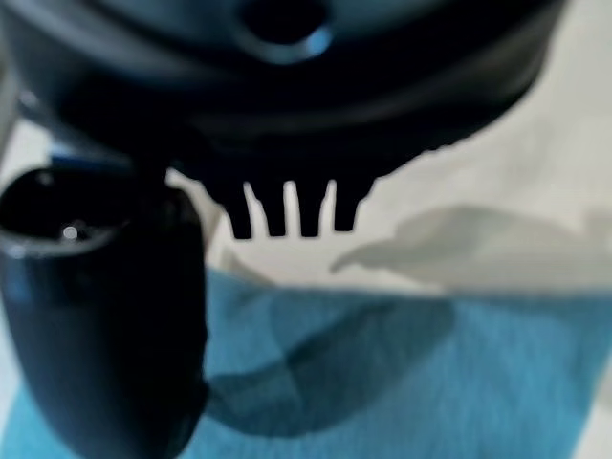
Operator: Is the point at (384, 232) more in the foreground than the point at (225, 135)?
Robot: no
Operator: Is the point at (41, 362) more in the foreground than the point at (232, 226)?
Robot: yes
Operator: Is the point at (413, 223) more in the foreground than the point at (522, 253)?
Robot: no
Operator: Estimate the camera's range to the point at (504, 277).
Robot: 19cm
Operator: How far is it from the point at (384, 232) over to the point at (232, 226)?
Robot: 18cm
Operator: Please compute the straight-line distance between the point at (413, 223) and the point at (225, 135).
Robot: 21cm
